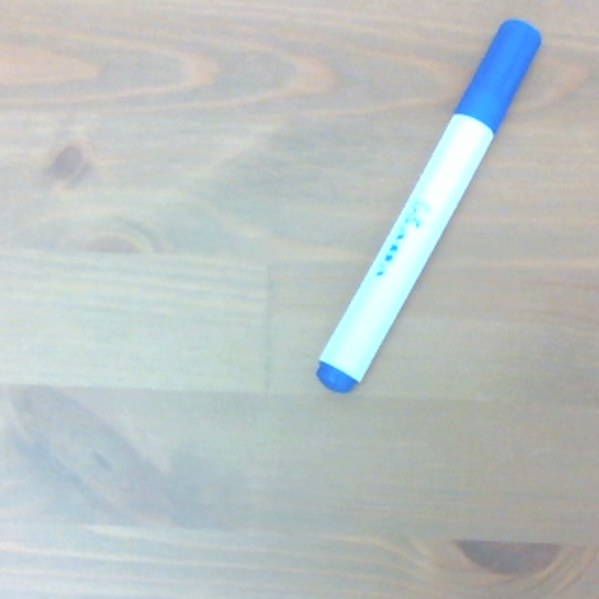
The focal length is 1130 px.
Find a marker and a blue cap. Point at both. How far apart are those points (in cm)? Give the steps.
Marker: at (400, 262), depth ≈ 35.9 cm
Blue cap: at (512, 51), depth ≈ 36.1 cm
Offset across the image ≈ 7.6 cm
Depth offset = 36.1 − 35.9 = 0.2 cm
Distance = √(offset across the image² + depth offset²) = √(7.6² + 0.2²) = 7.6 cm
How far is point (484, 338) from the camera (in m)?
0.373
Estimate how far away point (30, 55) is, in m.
0.379
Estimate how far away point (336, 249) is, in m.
0.375
